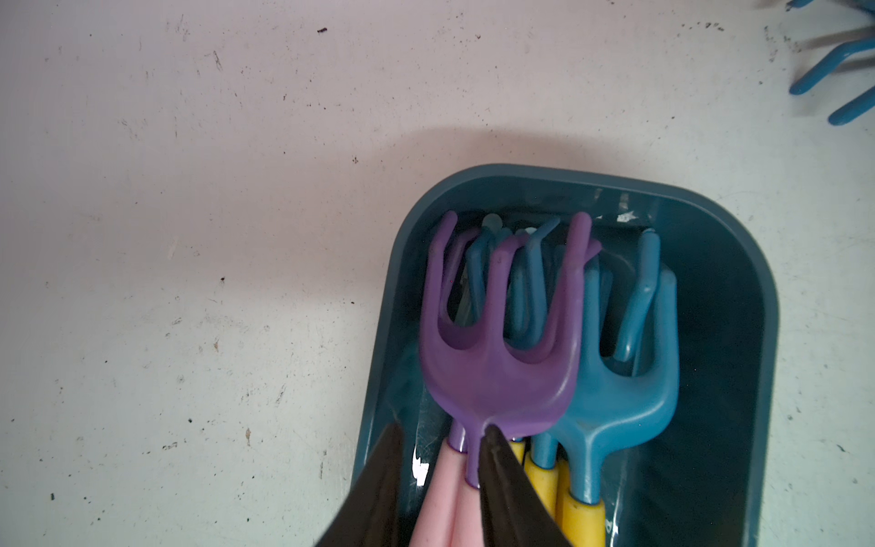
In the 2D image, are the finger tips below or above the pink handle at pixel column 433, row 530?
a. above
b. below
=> a.
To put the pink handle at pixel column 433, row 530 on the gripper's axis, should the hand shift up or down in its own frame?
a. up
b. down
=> b.
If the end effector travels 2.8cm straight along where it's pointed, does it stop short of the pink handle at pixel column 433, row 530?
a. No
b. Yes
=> a.
